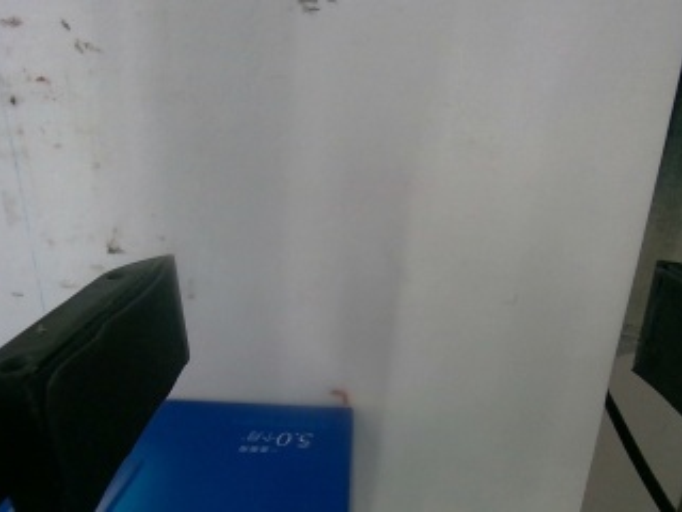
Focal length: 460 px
the spot at (536, 60)/the spot at (348, 438) closer to camera	the spot at (536, 60)
the blue box near (233, 453) camera distance	21.3 centimetres
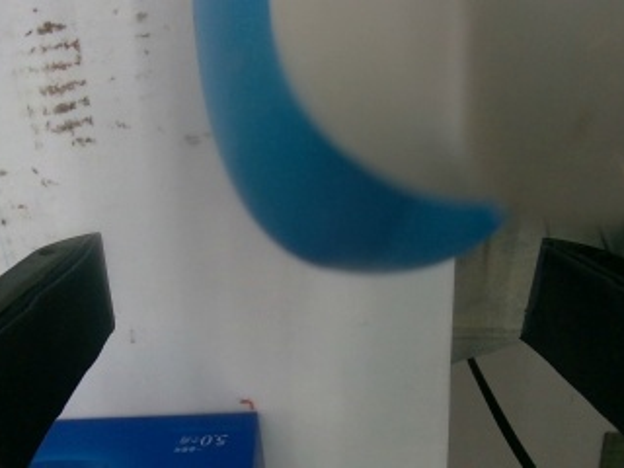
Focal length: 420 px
the spot at (240, 396)/the spot at (65, 353) closer to camera	the spot at (65, 353)
the spot at (55, 385) camera distance	6.8 centimetres
